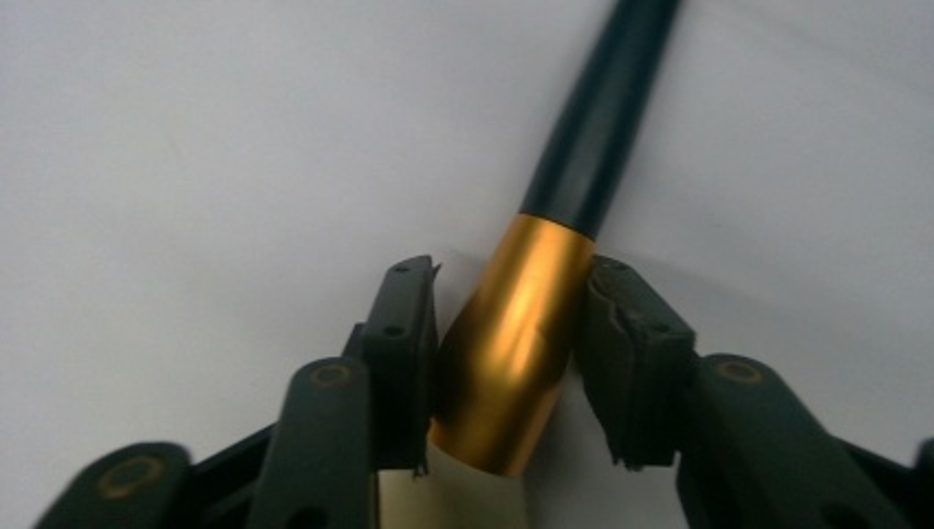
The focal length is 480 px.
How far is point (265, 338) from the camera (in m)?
0.117
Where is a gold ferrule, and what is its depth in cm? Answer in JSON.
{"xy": [507, 340], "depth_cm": 7.7}
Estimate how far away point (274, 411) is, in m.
0.117
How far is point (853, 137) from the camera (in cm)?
10.3
